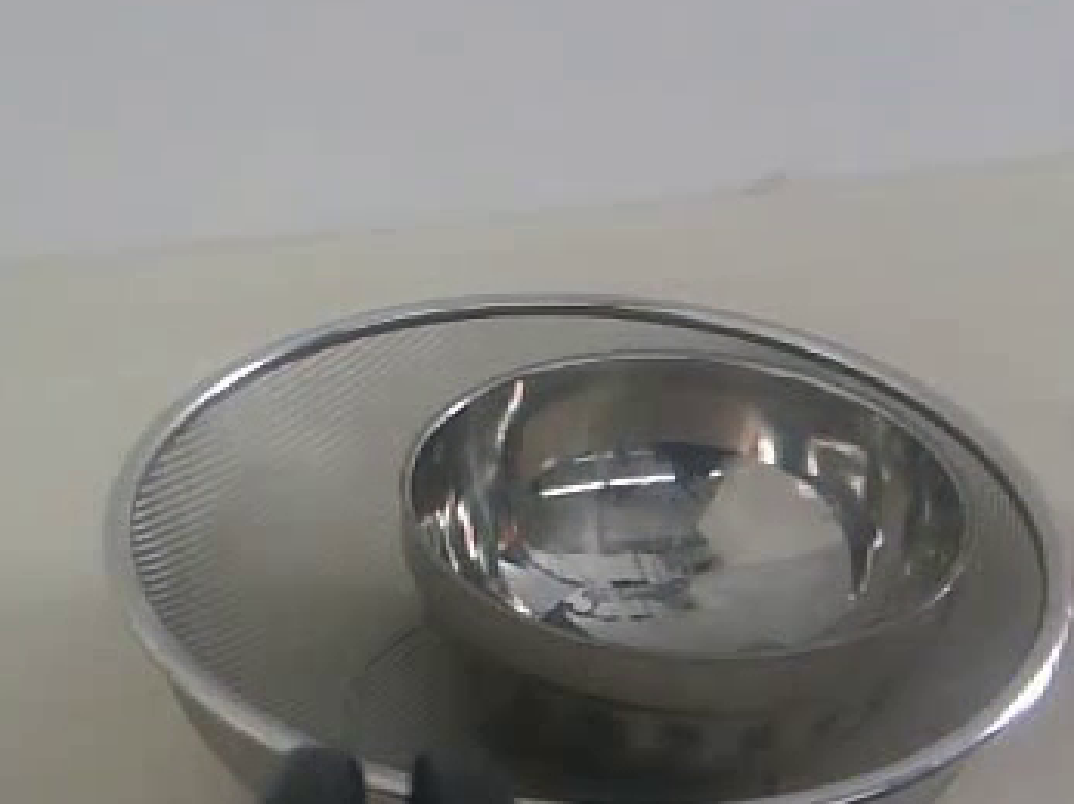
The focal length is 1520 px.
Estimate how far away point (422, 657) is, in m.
0.362
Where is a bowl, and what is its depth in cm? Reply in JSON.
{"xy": [679, 542], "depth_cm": 35.5}
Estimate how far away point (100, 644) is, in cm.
41.8
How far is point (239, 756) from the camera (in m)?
0.286
